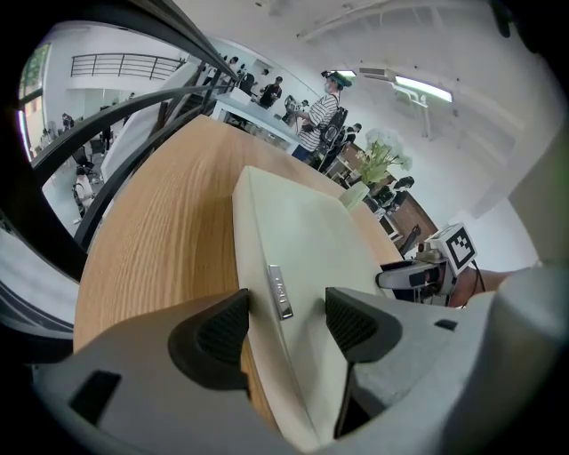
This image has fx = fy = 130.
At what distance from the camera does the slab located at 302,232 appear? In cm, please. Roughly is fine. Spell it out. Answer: Twelve centimetres
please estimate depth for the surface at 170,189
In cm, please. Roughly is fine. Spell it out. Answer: Fourteen centimetres
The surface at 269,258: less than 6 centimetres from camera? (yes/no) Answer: No
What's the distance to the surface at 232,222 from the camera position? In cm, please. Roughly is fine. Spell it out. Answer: Seventeen centimetres
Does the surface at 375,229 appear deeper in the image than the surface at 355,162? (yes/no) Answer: No
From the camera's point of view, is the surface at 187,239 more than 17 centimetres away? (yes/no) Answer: No
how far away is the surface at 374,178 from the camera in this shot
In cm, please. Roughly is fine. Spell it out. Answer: Thirty-two centimetres
